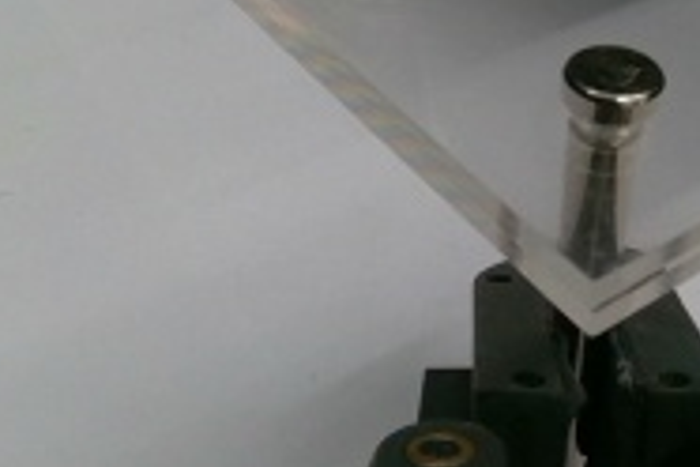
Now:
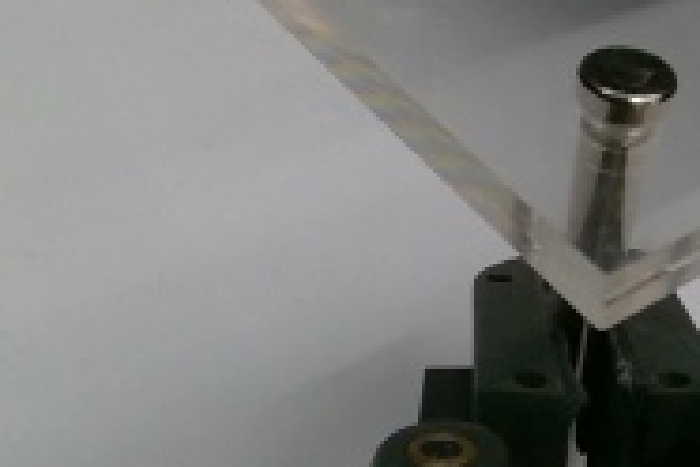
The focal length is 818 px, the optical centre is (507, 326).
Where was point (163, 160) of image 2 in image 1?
[144, 51]
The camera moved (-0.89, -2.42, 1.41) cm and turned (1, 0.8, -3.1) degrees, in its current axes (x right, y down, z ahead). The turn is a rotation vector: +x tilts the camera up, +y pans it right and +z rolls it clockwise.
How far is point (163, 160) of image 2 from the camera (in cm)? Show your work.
Match in image 1: (144, 51)
Lens distortion: small
With the camera's turn undone = (144, 51) rotated by (-1, -0.8, 3.1) degrees = (148, 46)
Shift in y = 46 - 160 = -114 px
Pixels from centre = 46 - 326 = -280 px
Depth = (focal length · move down - pixels from centre · move ahead) / shift = (818 · (-2.42) - (-280) · 1.41) / (-114) = (-1979.56 - (-394.8)) / (-114) = -1584.76 / (-114) = 13.9 cm
